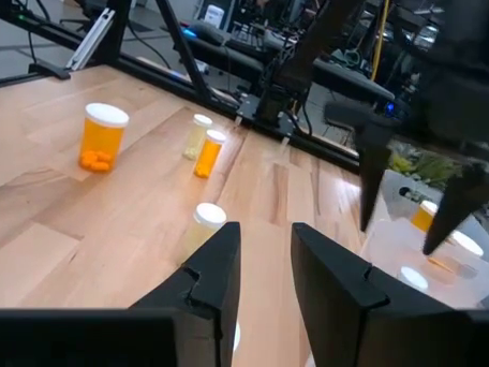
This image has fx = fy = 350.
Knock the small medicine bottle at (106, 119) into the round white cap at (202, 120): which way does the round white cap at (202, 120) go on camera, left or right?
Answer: Right.
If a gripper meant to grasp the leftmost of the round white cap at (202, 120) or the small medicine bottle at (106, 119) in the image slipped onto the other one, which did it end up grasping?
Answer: The round white cap.
